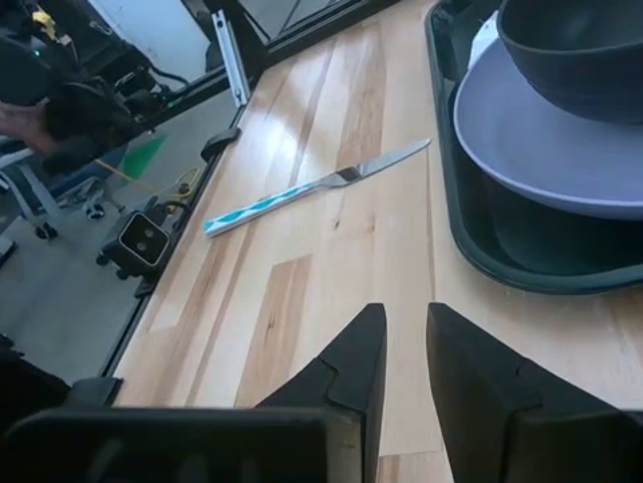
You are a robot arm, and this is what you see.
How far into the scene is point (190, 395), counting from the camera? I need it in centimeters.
about 30.5 cm

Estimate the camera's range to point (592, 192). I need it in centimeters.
about 22.7 cm

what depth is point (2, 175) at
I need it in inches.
about 92.3 in

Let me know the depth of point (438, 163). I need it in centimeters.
about 33.3 cm

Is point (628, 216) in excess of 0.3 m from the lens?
no

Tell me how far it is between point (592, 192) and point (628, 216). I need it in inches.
about 2.0 in

